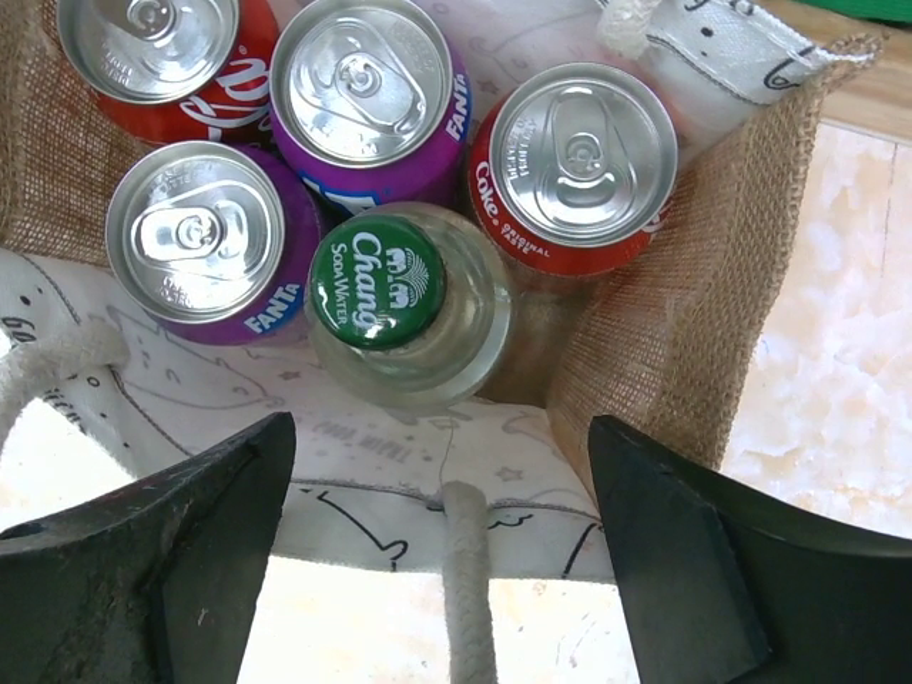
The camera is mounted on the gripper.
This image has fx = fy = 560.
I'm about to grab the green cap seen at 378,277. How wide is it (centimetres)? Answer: 2.7 centimetres
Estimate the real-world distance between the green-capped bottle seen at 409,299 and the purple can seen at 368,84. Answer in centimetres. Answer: 8.8 centimetres
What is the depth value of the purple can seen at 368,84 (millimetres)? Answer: 162 millimetres
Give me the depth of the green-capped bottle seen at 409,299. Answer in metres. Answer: 0.108 metres
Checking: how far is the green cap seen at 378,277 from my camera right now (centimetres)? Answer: 10.7 centimetres
